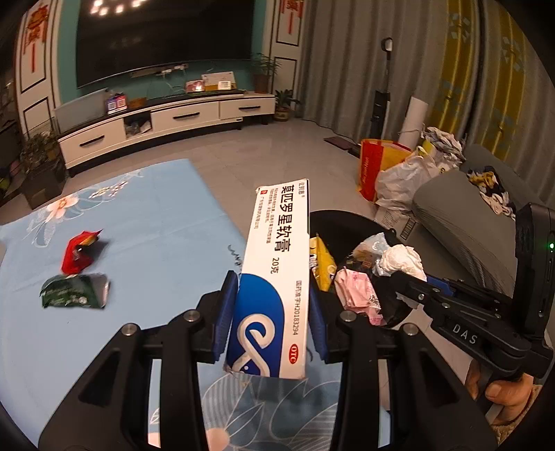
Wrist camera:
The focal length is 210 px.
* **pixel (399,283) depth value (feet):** 0.5
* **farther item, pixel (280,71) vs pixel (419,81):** pixel (280,71)
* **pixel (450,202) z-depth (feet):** 1.7
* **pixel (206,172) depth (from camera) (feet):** 4.1
